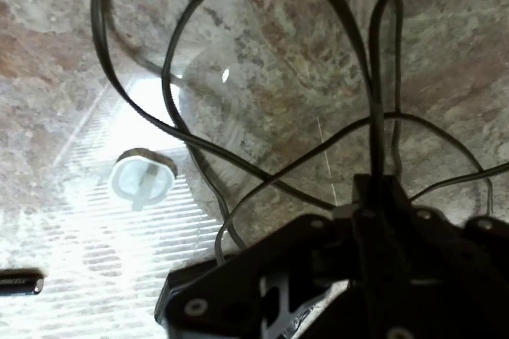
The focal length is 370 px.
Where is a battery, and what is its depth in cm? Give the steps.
Pixel: (13, 282)
Opposite edges: (14, 268), (15, 295)
Size in pixels = sqrt((15 - 14)^2 + (295 - 268)^2) = 27 px
Physical size: about 1.9 cm
Distance = focal length * physical size / size in pixels = 370 * 1.9 / 27 = 26.0 cm
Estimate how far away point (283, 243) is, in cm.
10.9
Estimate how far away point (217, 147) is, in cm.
21.9
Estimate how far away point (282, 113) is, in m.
0.210
